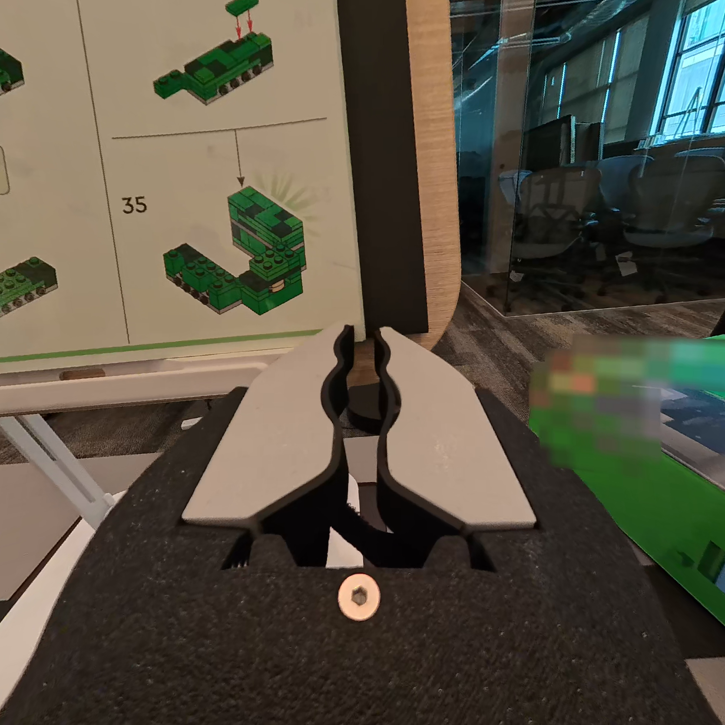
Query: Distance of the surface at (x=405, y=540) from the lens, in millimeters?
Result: 75 mm
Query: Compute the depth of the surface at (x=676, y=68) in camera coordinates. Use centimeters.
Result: 391.3 cm
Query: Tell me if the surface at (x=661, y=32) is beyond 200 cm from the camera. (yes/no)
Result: Yes
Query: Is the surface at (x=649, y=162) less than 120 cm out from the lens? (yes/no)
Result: No
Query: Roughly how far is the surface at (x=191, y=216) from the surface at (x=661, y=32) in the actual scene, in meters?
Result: 6.105 m
